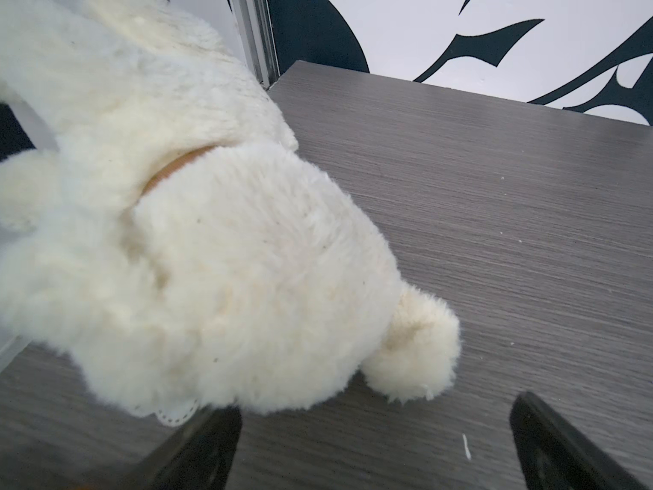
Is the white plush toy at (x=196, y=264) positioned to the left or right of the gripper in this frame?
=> left
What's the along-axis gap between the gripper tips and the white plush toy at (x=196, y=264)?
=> about 0.4 inches
